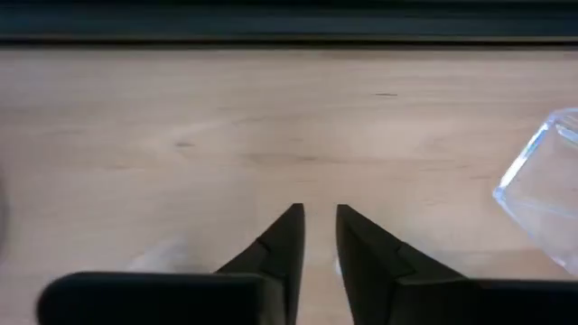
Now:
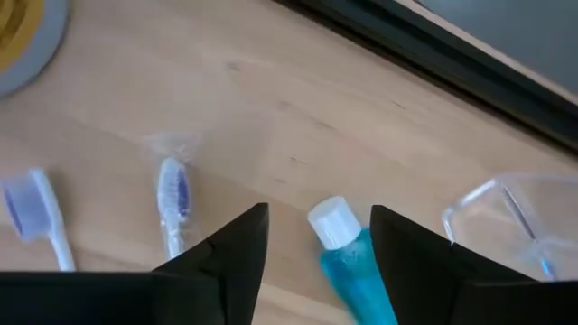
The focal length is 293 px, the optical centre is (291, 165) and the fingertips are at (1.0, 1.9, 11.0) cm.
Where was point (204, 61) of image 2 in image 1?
[146, 153]
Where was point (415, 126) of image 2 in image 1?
[417, 109]
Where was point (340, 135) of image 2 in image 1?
[333, 161]
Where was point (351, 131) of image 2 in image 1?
[344, 150]
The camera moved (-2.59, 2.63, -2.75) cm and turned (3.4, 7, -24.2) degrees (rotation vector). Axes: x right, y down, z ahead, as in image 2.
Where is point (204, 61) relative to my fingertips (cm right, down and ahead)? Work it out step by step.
Match in image 1: (146, 153)
Lens distortion: small
Corrected for the turn = (146, 153) rotated by (-3.4, -7, 24.2) degrees = (116, 100)
Shift in x = 116 - 204 = -88 px
Pixels from centre = 116 - 291 = -175 px
Depth = (focal length * move right - pixels from centre * move ahead) / shift = (293 * (-2.59) - (-175) * (-2.75)) / (-88) = (-758.87 - 481.25) / (-88) = -1240.12 / (-88) = 14.1 cm
Right of the camera = (x - centre x) * depth / focal length = (204 - 291) * 14.1 / 293 = -4.2 cm
Down from the camera = (y - centre y) * depth / focal length = (61 - 165) * 14.1 / 293 = -5.0 cm
Offset = (right, down, depth) - fingertips = (-4.2, -5.0, 14.1) - (1.0, 1.9, 11.0) = (-5.2, -6.9, 3.1) cm
Is that point where the fingertips would close? no
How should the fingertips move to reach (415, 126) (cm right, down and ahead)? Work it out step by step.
Match in image 1: (417, 109)
Lens distortion: small
Corrected for the turn = (417, 109) rotated by (-3.4, -7, 24.2) degrees = (385, 175)
Shift in y = 175 - 126 = 49 px
Pixels from centre = 175 - 165 = 10 px
Depth = (focal length * move down - pixels from centre * move ahead) / shift = (293 * 2.63 - 10 * (-2.75)) / 49 = (770.59 - (-27.5)) / 49 = 798.09 / 49 = 16.3 cm
Right of the camera = (x - centre x) * depth / focal length = (415 - 291) * 16.3 / 293 = 6.9 cm
Down from the camera = (y - centre y) * depth / focal length = (126 - 165) * 16.3 / 293 = -2.2 cm
Offset = (right, down, depth) - fingertips = (6.9, -2.2, 16.3) - (1.0, 1.9, 11.0) = (5.9, -4.1, 5.3) cm
Is that point where the fingertips would close? no
